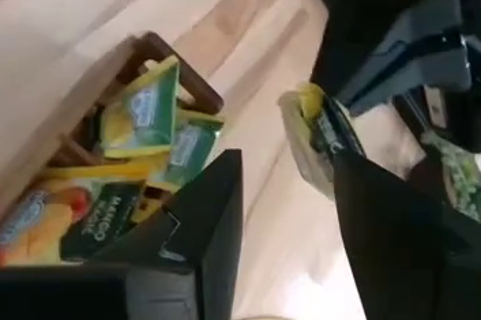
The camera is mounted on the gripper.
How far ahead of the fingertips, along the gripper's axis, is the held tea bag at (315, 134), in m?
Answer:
approximately 0.059 m
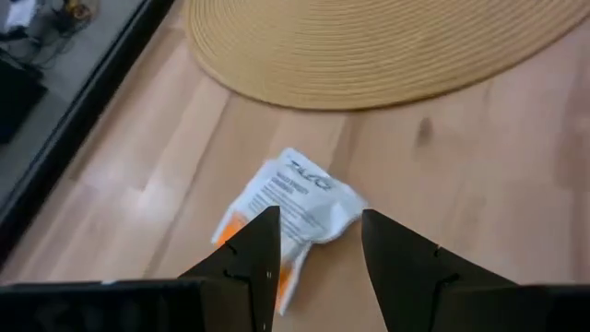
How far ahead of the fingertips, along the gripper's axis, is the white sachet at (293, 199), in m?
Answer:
approximately 0.054 m
